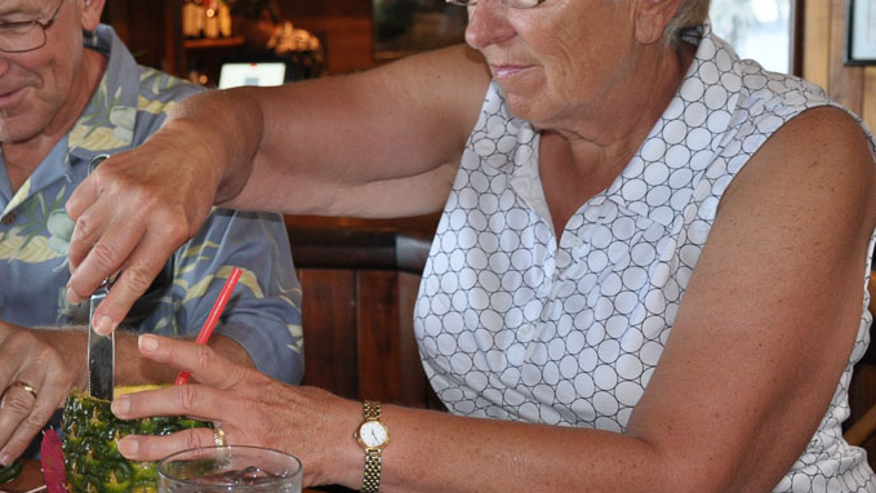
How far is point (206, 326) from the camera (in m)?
1.031
